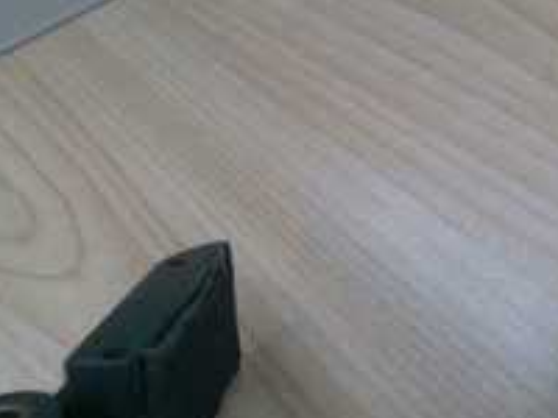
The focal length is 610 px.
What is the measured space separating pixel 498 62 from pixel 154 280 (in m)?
0.096

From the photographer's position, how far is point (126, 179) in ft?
0.431

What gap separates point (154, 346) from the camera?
6.7 cm

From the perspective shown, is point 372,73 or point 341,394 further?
point 372,73

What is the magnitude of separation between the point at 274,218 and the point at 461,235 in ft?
0.121

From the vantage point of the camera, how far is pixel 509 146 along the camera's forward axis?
0.123 m

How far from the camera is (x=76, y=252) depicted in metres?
0.123

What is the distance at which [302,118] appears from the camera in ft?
0.441

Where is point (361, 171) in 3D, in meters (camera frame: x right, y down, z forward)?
(0.017, -0.008, 0.125)

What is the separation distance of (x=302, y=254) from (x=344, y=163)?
0.023 metres

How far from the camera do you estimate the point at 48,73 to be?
0.497ft

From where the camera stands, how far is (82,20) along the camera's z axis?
0.161 m

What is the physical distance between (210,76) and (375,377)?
80mm

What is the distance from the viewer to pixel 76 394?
6.6 cm

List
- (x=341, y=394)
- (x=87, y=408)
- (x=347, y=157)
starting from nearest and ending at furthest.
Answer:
(x=87, y=408) → (x=341, y=394) → (x=347, y=157)

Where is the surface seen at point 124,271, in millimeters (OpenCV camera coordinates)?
(-28, 12, 119)

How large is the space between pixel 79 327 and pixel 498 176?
3.34 inches

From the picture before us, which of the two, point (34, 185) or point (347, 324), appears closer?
point (347, 324)

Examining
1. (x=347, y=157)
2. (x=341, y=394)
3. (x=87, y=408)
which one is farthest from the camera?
(x=347, y=157)

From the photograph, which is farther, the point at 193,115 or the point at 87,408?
the point at 193,115

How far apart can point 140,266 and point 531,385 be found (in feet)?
0.244

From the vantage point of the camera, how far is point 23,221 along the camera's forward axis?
0.129 meters

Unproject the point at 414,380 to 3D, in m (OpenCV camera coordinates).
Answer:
(0.023, 0.029, 0.100)
